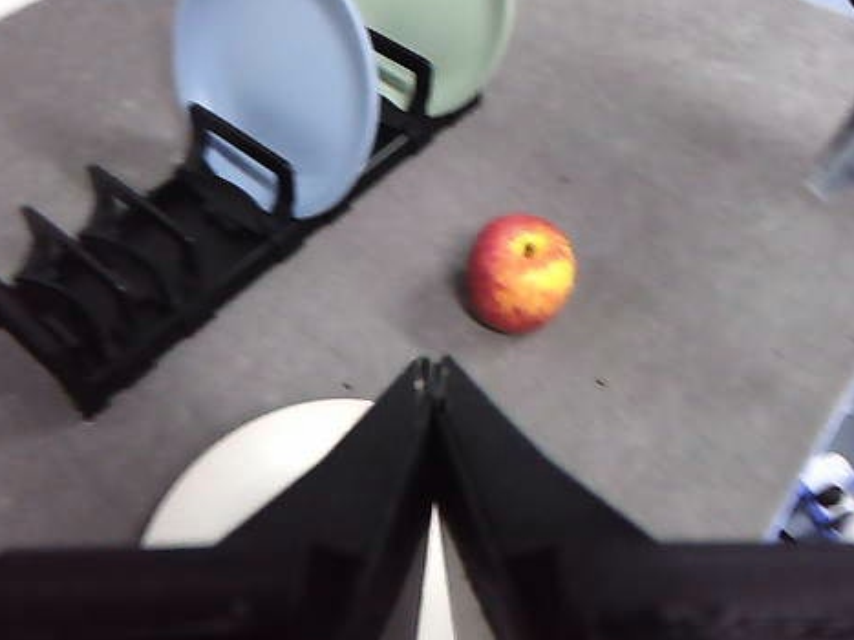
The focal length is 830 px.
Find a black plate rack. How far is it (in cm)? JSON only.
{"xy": [96, 302], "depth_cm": 55.0}
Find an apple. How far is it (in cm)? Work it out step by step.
Pixel: (522, 269)
Endpoints: (521, 214), (521, 331)
Size in pixels = 331 − 214 = 117 px
Physical size ≈ 7.7 cm
Depth = focal length × physical size / size in pixels = 830 × 7.7 / 117 = 54.6 cm
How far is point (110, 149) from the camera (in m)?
0.678
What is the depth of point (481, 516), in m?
0.084
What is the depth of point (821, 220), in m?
0.646
